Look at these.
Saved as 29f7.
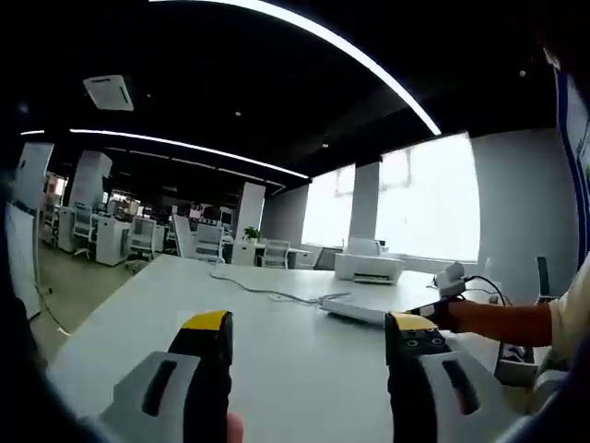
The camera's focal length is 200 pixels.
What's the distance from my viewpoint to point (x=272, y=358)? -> ~0.25 m
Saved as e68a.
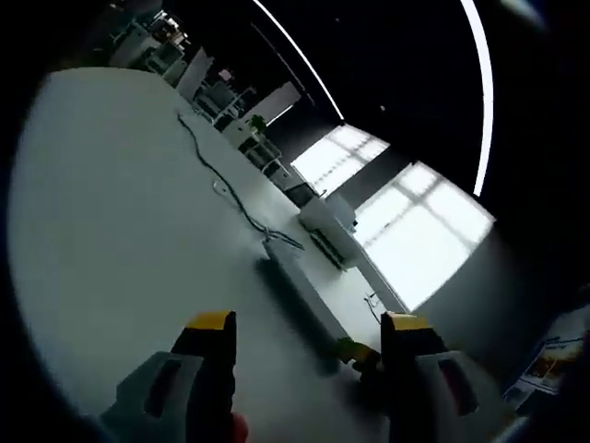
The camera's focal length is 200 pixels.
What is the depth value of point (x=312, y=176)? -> ~3.94 m
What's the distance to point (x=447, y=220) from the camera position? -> ~2.16 m
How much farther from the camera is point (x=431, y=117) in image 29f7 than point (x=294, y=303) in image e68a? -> 1.44 m
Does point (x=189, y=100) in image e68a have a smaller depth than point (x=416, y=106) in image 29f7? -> yes
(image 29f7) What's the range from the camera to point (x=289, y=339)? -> ~0.32 m
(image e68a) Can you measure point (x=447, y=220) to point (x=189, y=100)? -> ~3.15 m
